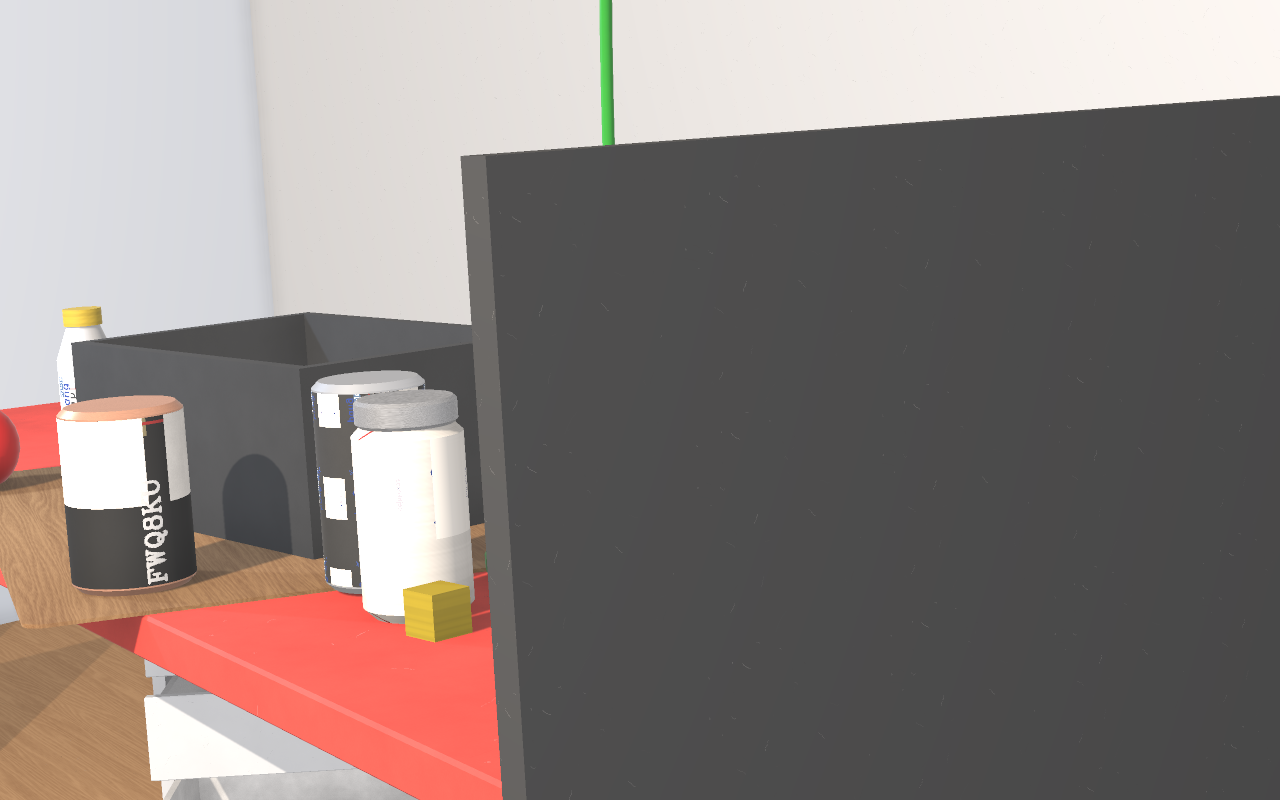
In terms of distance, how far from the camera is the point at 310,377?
1380 mm

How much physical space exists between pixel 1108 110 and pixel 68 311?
980 mm

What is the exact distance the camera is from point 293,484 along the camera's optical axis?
1.397 m

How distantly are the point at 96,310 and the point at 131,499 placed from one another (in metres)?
0.488

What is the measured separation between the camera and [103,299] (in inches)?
198.82

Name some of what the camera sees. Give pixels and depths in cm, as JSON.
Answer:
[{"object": "block", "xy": [437, 611], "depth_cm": 117.6}]

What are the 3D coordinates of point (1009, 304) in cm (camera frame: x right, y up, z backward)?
(16.8, 4.3, -101.3)

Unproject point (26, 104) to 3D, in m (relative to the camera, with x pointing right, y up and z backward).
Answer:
(-1.340, 0.645, -4.879)

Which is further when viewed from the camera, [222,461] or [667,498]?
[222,461]

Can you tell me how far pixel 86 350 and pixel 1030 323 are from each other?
2.625 ft

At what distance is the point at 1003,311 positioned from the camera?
1012 millimetres

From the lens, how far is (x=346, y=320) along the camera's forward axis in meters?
1.671

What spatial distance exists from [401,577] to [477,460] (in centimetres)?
26.6

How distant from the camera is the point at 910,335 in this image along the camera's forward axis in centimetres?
98.3

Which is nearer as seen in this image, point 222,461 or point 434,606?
point 434,606

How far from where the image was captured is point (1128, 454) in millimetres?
1064

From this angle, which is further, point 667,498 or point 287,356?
point 287,356

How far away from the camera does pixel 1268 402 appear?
3.656ft
